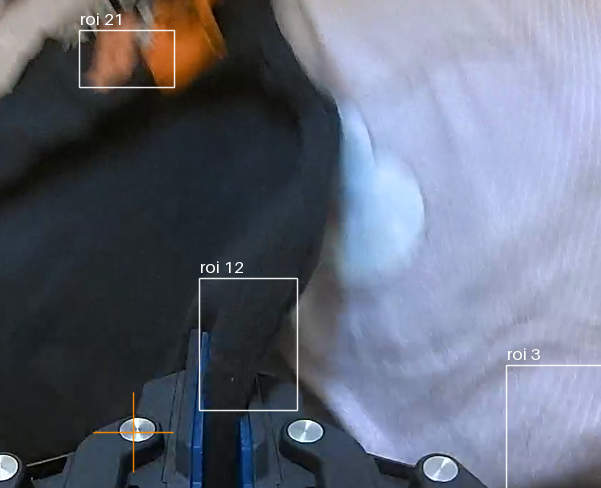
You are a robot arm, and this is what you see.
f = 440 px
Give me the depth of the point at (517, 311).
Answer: 157 mm
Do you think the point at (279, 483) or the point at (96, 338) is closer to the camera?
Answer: The point at (279, 483)
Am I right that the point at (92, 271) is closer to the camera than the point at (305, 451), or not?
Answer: No
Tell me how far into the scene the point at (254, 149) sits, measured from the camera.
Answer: 234 mm
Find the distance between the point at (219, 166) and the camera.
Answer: 239 mm
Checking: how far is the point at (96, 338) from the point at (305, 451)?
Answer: 186 mm
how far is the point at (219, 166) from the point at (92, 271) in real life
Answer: 100 mm
